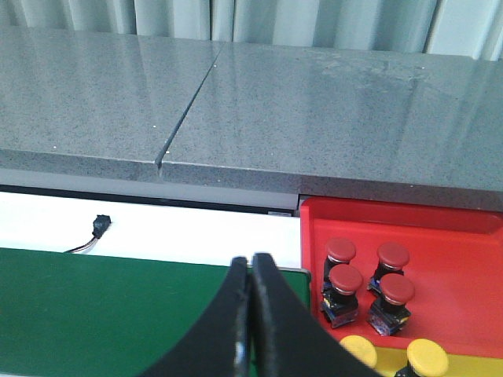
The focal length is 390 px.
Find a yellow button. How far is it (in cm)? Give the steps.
Position in the image: (428, 360)
Opposite edges: (408, 357), (447, 357)
Size in the image = 447 - 408 = 39 px
True size ≈ 3.7 cm
Distance from the camera = focal length · true size / size in the image = 390 · 3.7 / 39 = 37.0 cm
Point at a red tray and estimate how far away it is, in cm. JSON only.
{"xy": [454, 245], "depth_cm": 59.2}
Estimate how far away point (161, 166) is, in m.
0.598
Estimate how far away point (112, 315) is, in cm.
40.9
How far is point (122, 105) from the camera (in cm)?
74.1
